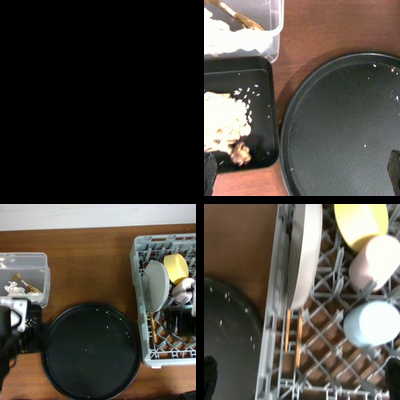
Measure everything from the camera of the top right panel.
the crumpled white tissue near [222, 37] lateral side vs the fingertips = left
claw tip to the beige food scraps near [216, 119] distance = 26 cm
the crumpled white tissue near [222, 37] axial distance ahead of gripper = 19 cm
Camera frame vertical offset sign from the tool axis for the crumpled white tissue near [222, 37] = up
